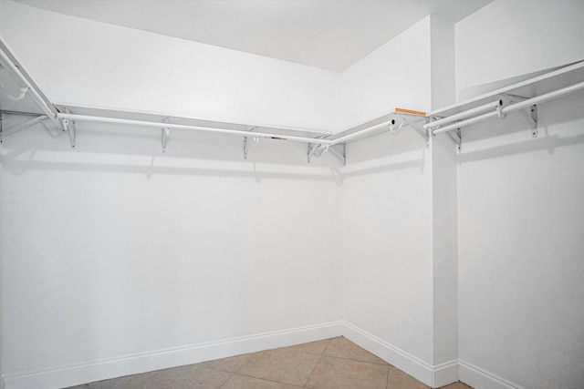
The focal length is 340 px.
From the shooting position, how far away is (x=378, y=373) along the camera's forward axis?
2.49 metres

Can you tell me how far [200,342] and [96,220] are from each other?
123cm

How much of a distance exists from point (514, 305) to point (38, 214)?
3.12 meters

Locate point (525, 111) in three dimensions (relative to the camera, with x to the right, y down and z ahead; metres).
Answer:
(1.37, -0.49, 1.98)

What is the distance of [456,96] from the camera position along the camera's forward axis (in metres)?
2.48

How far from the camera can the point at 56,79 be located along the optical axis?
235cm

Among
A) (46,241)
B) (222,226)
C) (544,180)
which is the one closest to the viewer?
(544,180)

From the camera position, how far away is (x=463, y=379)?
2.32 m

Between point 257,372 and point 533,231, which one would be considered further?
point 257,372

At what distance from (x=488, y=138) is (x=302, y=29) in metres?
1.55

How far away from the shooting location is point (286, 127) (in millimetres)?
2709

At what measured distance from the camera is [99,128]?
2430mm

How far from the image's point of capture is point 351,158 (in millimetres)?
3221

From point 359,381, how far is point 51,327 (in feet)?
7.02

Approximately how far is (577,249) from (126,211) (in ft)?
9.28

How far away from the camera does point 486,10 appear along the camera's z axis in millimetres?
2266

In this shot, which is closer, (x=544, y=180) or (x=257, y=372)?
(x=544, y=180)

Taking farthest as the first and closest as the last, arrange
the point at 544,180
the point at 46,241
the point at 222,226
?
the point at 222,226, the point at 46,241, the point at 544,180

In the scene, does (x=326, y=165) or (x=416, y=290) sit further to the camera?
(x=326, y=165)

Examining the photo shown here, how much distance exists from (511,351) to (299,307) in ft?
5.33

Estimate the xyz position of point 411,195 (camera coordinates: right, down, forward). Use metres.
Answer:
(0.89, 0.01, 2.52)

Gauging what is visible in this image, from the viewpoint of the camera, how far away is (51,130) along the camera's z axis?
7.56ft

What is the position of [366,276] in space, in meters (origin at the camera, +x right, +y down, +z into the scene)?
(0.66, 0.73, 2.98)
